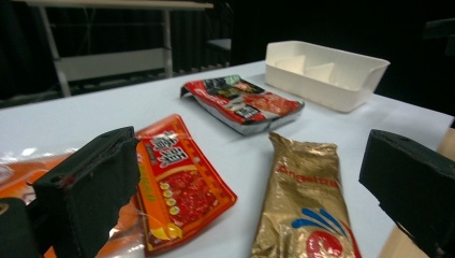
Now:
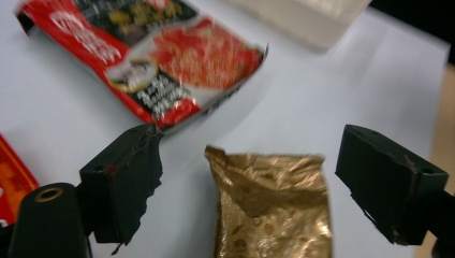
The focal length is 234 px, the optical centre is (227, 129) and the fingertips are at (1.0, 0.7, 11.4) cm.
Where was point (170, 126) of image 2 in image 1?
[252, 122]
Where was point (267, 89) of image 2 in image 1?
[306, 126]
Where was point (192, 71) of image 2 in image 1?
[263, 105]
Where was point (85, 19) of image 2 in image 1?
[207, 92]
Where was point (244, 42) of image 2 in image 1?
[289, 99]
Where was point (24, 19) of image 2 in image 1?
[183, 90]
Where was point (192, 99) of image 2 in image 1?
[263, 114]
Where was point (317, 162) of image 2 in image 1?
[332, 147]
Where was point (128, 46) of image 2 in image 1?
[229, 99]
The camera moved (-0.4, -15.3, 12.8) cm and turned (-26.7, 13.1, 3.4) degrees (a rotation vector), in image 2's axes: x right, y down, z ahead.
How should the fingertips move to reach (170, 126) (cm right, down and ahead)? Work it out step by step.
Same point in image 1: (252, 122)
Lens distortion: small
Without the rotation = (252, 122) rotated by (26.7, -13.1, -3.4) degrees = (193, 2)
Disparity in y = 2 − 126 = -124 px
Pixels from centre = 2 − 129 = -127 px
Depth = (focal length × move down − pixels from centre × move ahead) ÷ disparity = (234 × (-15.3) − (-127) × 12.8) ÷ (-124) = (-3580.2 − (-1625.6)) ÷ (-124) = -1954.6 ÷ (-124) = 15.8 cm
Right of the camera = (x − centre x) × depth ÷ focal length = (170 − 227) × 15.8 ÷ 234 = -3.8 cm
Down from the camera = (y − centre y) × depth ÷ focal length = (126 − 129) × 15.8 ÷ 234 = -0.2 cm
From the fingertips = (right, down, depth) − fingertips = (-3.8, -0.2, 15.8) − (1.0, 0.7, 11.4) = (-4.8, -0.9, 4.4) cm
Is that point where the fingertips would close? no
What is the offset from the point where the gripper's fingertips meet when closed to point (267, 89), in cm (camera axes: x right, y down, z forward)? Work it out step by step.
Same point in image 1: (306, 126)
Lens distortion: small
Without the rotation = (306, 126) rotated by (26.7, -13.1, -3.4) degrees = (251, 7)
Disparity in y = 7 − 89 = -82 px
Pixels from centre = 7 − 129 = -122 px
Depth = (focal length × move down − pixels from centre × move ahead) ÷ disparity = (234 × (-15.3) − (-122) × 12.8) ÷ (-82) = (-3580.2 − (-1561.6)) ÷ (-82) = -2018.6 ÷ (-82) = 24.6 cm
Right of the camera = (x − centre x) × depth ÷ focal length = (267 − 227) × 24.6 ÷ 234 = 4.2 cm
Down from the camera = (y − centre y) × depth ÷ focal length = (89 − 129) × 24.6 ÷ 234 = -4.2 cm
From the fingertips = (right, down, depth) − fingertips = (4.2, -4.2, 24.6) − (1.0, 0.7, 11.4) = (3.2, -4.9, 13.2) cm
Is that point where the fingertips would close? no
